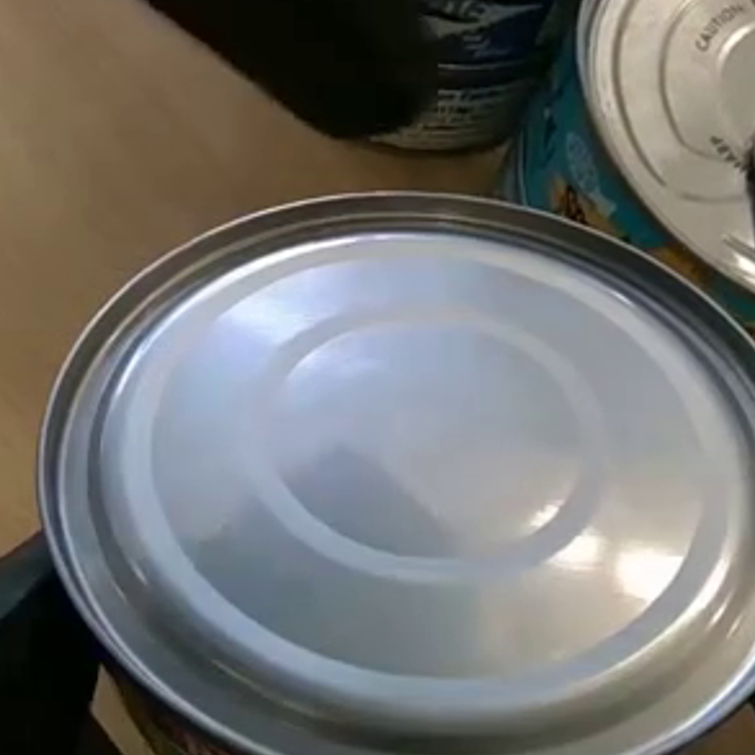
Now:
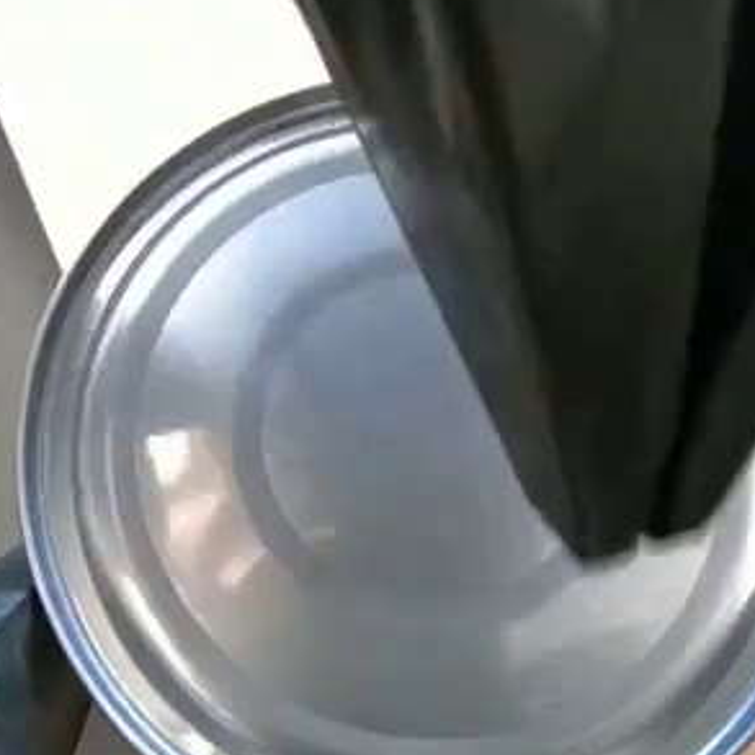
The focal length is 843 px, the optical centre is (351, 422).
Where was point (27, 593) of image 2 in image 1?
on the gripper
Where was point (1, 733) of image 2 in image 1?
on the gripper
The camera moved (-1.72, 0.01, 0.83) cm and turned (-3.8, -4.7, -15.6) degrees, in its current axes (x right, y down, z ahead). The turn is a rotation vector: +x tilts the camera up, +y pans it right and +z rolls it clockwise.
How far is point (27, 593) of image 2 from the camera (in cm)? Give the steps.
Same point in image 1: it moves with the camera, so can't triangulate
Estimated depth ≈ 8.2 cm
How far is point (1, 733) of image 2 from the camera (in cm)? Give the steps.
Same point in image 1: it moves with the camera, so can't triangulate
Estimated depth ≈ 7.6 cm
